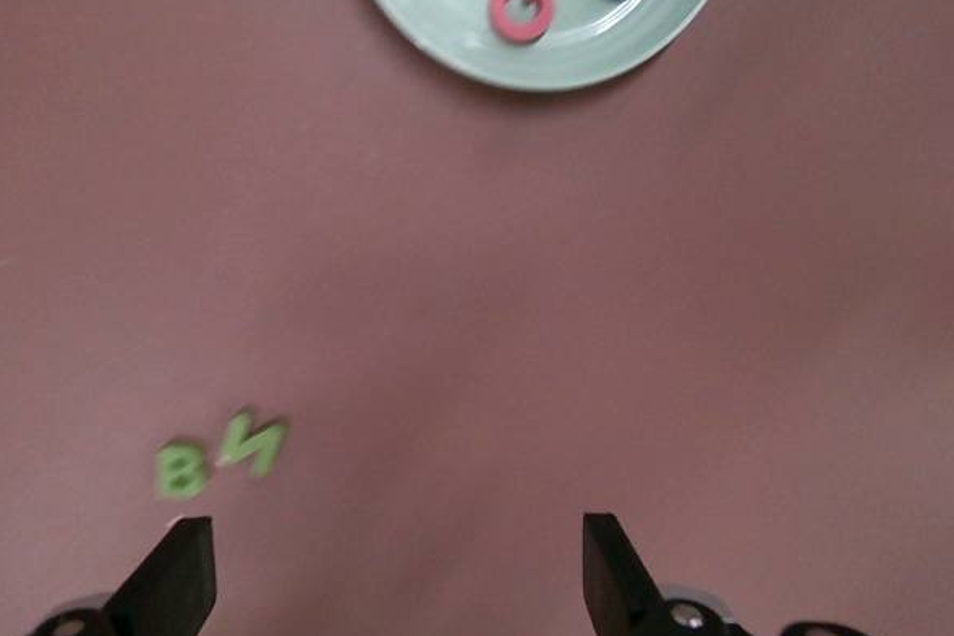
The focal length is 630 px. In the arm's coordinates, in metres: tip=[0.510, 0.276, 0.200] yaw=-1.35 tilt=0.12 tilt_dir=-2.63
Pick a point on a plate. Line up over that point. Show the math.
Plate: pixel (436, 5)
Going straight down, the gripper lands at: (405, 325)
Gap right in the image ≈ 0.019 m
Gap up in the image ≈ 0.167 m
Image right, in the arm's axes = (cos(yaw), sin(yaw)) = (cos(-1.35), sin(-1.35)) = (0.219, -0.976)
Image up, in the arm's axes = (-sin(yaw), cos(yaw)) = (0.976, 0.219)
Move = gap right · image right + gap up · image up = 0.019 · (0.219, -0.976) + 0.167 · (0.976, 0.219) = (0.167, 0.018) m
New position = tip + move = (0.510, 0.276) + (0.167, 0.018) = (0.677, 0.294) m
Distance to move = √(0.167² + 0.018²) = 0.168 m
Lined up before moving (within 0.02 m)? 0.168 ≥ 0.02, so no
